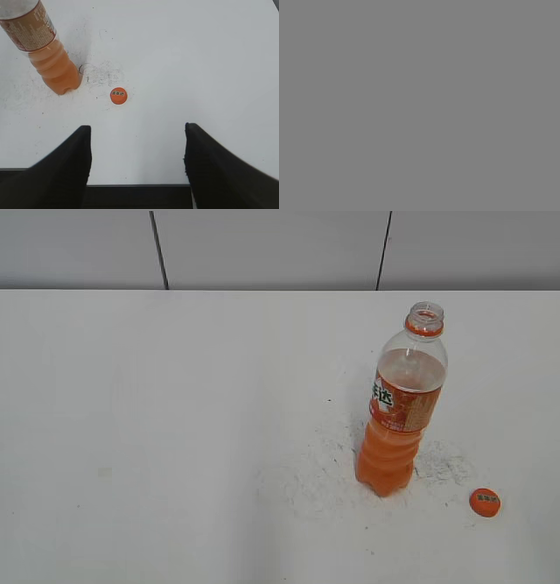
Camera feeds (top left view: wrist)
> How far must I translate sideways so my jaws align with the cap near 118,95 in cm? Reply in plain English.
3.1 cm left, approximately.
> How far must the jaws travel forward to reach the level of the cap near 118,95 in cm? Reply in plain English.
23.4 cm ahead.
